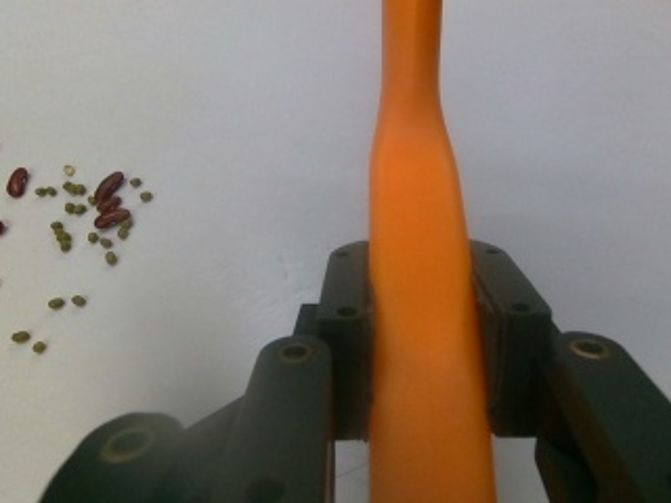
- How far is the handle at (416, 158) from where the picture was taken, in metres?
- 0.082 m
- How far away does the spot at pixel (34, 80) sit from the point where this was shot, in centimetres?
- 29.4 cm
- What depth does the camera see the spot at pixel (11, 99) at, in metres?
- 0.287 m
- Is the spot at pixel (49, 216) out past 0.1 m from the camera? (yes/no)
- yes
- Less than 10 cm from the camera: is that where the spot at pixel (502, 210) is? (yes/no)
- no
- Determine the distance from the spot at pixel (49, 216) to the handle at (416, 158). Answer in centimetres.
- 21.6 cm
